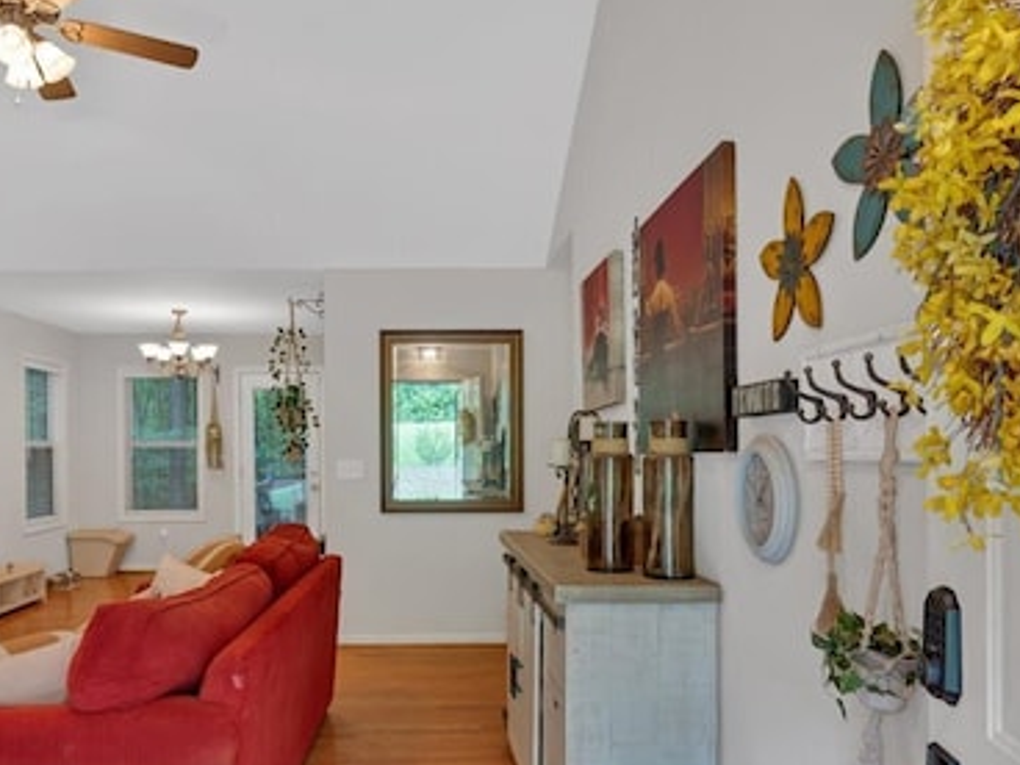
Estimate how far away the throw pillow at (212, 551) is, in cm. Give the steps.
Edge pixels: (195, 569), (241, 535)
Real size ≈ 25.9 cm
Size in pixels = √((241 - 195)² + (569 - 535)²) = 57 px
Focal length ≈ 800 px
Depth = focal length · real size / size in pixels = 800 · 25.9 / 57 = 363.5 cm
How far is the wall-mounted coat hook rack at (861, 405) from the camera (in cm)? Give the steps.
Edge pixels: (795, 405), (926, 406)
Real size ≈ 24.7 cm
Size in pixels = √((926 - 795)² + (406 - 405)²) = 131 px
Depth = focal length · real size / size in pixels = 800 · 24.7 / 131 = 150.8 cm
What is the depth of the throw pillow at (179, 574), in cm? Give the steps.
Edge pixels: (136, 595), (212, 572)
Real size ≈ 30.2 cm
Size in pixels = √((212 - 136)² + (595 - 572)²) = 79 px
Depth = focal length · real size / size in pixels = 800 · 30.2 / 79 = 305.8 cm
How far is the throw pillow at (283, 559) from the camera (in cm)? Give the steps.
Edge pixels: (234, 562), (322, 548)
Real size ≈ 36.9 cm
Size in pixels = √((322 - 234)² + (562 - 548)²) = 89 px
Depth = focal length · real size / size in pixels = 800 · 36.9 / 89 = 331.7 cm
